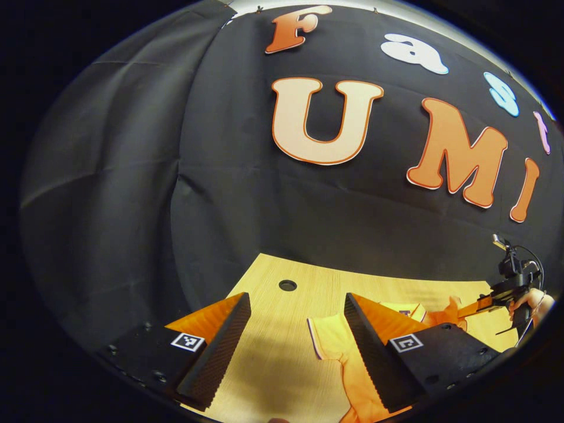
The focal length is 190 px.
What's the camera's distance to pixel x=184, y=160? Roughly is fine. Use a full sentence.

Relative to the camera, pixel x=184, y=160 sits at a depth of 530 mm.

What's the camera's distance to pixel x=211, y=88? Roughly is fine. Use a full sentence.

Relative to the camera, pixel x=211, y=88 sits at a depth of 460 mm.

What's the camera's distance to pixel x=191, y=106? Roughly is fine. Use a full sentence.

Relative to the camera, pixel x=191, y=106 sits at a depth of 470 mm.

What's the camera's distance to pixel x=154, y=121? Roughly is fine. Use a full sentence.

Relative to the camera, pixel x=154, y=121 sits at a depth of 391 mm.

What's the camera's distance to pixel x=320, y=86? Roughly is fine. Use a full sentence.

Relative to the camera, pixel x=320, y=86 sits at a depth of 428 mm.

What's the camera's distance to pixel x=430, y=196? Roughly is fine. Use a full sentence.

Relative to the camera, pixel x=430, y=196 sits at a depth of 421 mm.

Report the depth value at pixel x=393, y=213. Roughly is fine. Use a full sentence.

In this image, the depth of pixel x=393, y=213 is roughly 490 mm.

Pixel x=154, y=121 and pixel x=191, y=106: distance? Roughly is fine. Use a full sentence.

Between pixel x=154, y=121 and pixel x=191, y=106, the distance is 141 mm.

